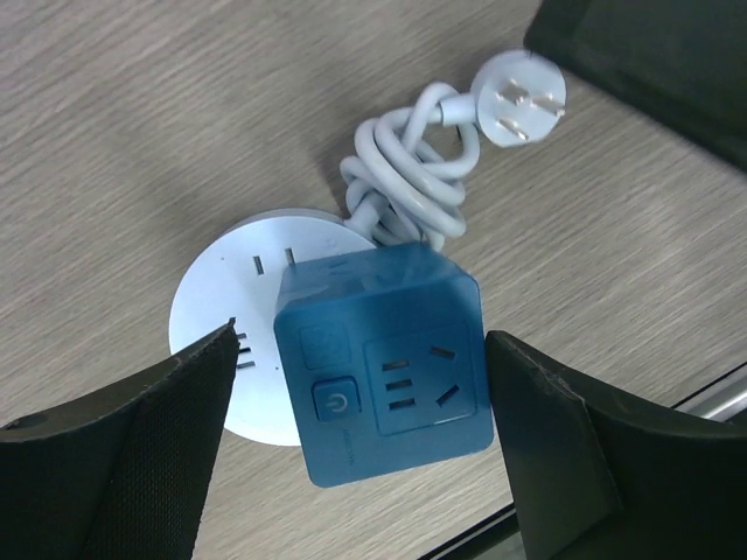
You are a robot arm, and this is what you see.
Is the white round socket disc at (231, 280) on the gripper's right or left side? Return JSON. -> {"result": "left"}
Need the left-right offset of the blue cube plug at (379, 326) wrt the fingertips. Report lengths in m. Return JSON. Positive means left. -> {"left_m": -0.005}
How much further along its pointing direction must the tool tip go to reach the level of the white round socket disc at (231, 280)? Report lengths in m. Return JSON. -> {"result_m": 0.035}
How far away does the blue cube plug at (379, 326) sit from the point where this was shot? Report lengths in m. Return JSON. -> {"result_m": 0.129}
